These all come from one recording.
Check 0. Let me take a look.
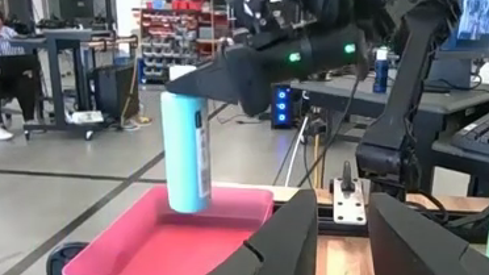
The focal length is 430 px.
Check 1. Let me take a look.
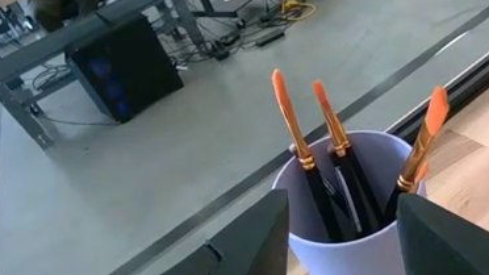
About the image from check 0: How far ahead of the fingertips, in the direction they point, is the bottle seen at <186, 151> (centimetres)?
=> Around 32.6cm to go.
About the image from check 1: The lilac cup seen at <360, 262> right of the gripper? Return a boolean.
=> True
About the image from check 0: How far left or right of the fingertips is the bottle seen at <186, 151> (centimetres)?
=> Best guess: 13.9cm left.
